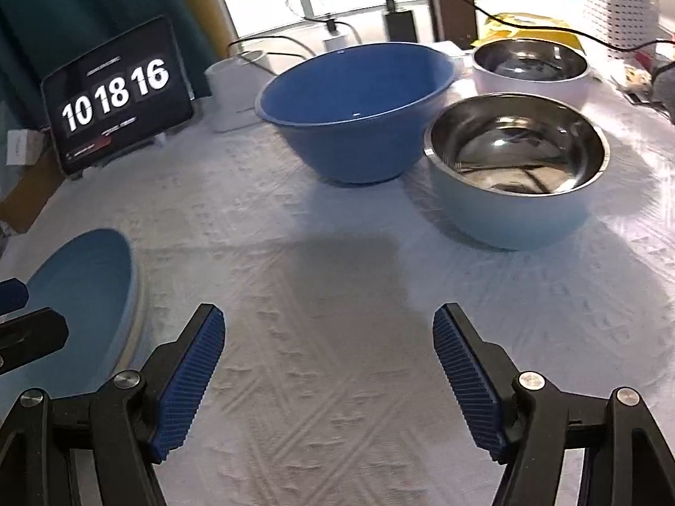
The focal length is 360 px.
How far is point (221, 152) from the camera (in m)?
0.41
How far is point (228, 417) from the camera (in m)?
0.18
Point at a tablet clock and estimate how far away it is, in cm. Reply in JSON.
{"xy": [123, 92], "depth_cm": 45.2}
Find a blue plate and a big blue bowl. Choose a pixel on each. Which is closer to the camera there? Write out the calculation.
Blue plate: at (88, 279), depth ≈ 27.1 cm
Big blue bowl: at (380, 89), depth ≈ 34.0 cm
Compare the depths: 27.1 < 34.0
Closer to the camera: blue plate
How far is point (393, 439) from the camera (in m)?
0.15
